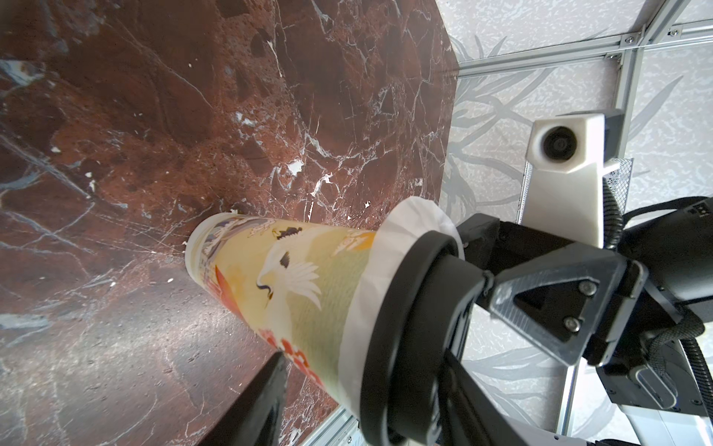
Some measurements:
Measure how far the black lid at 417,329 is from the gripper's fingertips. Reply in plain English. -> The gap between the jaw tips and the black lid at 417,329 is about 32 mm.
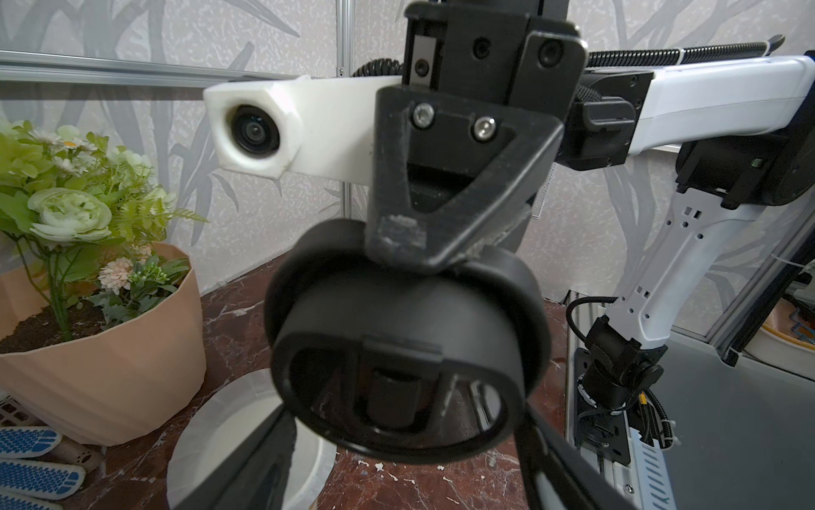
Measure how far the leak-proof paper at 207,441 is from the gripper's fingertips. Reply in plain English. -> The gap between the jaw tips and the leak-proof paper at 207,441 is about 216 mm.
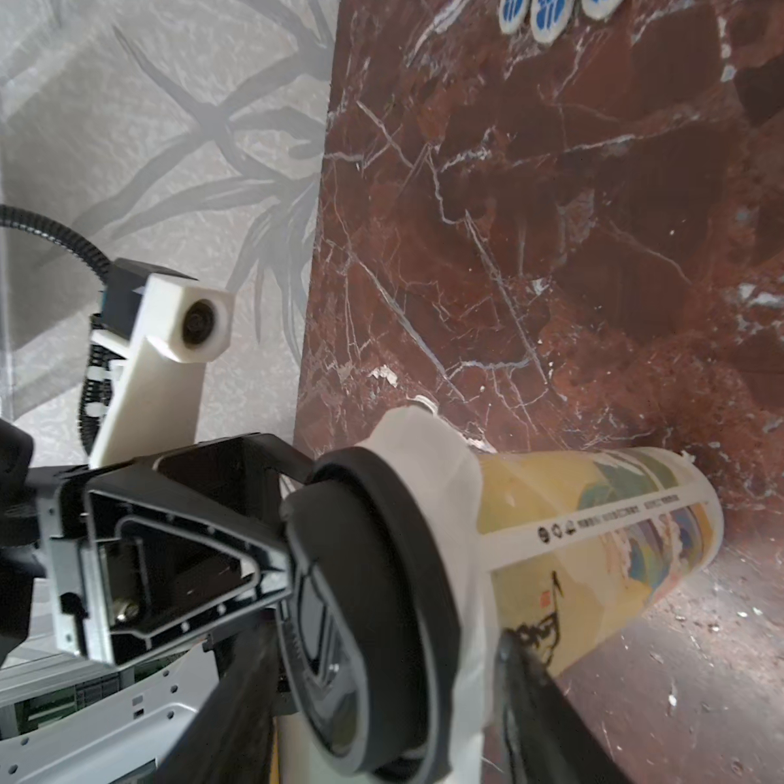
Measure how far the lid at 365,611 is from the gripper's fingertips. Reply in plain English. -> The gap between the jaw tips and the lid at 365,611 is about 8 mm.
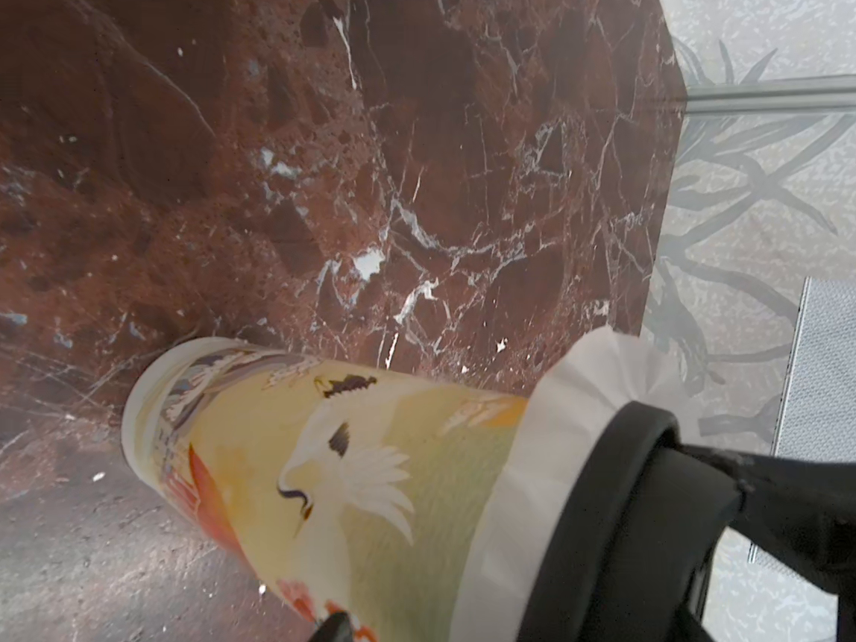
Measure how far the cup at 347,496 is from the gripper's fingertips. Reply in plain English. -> The gap between the jaw tips and the cup at 347,496 is about 40 mm.
